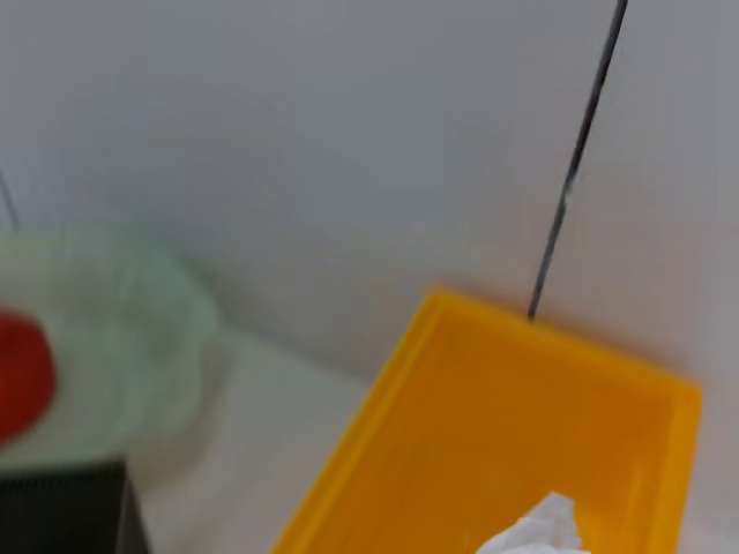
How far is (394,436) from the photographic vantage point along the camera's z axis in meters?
0.356

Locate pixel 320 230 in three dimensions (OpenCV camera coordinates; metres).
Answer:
(-0.033, -0.028, 0.409)

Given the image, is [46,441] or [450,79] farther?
[46,441]

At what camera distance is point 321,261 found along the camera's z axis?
426 millimetres

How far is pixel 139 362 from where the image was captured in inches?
18.41

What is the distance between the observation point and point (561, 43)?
0.283m

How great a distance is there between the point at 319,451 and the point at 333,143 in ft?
0.622

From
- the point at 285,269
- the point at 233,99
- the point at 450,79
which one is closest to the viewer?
the point at 450,79

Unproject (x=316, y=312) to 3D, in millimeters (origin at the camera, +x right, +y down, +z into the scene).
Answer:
(-40, 22, 457)

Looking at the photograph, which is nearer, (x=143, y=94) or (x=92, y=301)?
(x=143, y=94)

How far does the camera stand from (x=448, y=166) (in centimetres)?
34.2

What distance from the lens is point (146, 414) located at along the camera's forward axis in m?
0.438

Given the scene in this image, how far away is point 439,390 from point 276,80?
198 mm

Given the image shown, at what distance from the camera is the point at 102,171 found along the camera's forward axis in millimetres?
463

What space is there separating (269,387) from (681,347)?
25.4cm

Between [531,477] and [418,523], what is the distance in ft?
0.248

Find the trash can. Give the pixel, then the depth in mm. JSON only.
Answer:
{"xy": [485, 439], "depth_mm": 424}

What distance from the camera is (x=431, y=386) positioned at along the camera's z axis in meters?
0.401

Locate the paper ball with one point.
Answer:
[535, 532]
